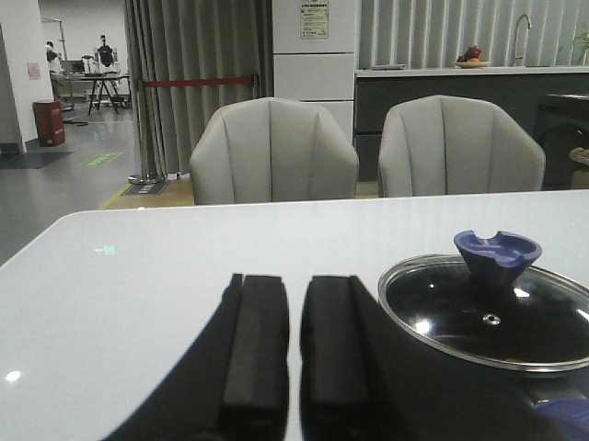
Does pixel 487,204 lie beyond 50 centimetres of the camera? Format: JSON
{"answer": true}
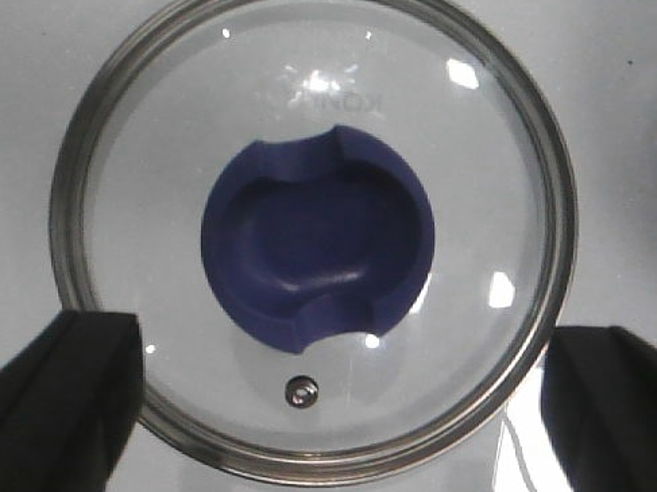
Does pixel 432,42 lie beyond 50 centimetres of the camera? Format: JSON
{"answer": false}
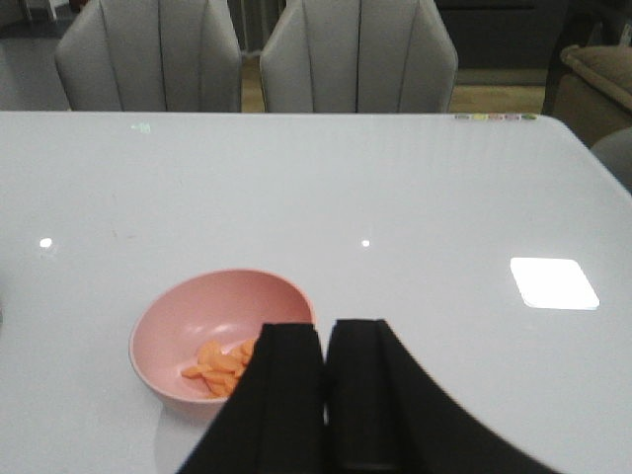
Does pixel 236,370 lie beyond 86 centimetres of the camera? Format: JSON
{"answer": false}
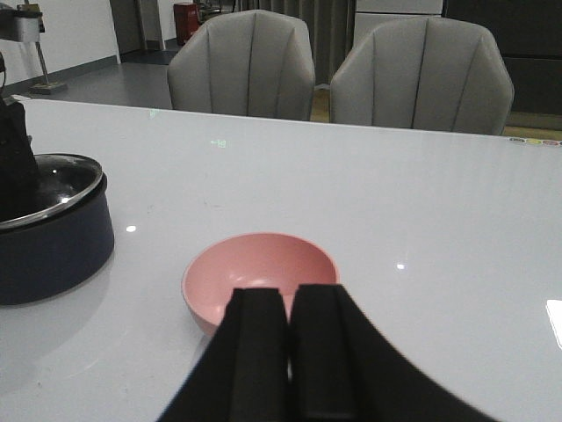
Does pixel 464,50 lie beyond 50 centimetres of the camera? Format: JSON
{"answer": true}
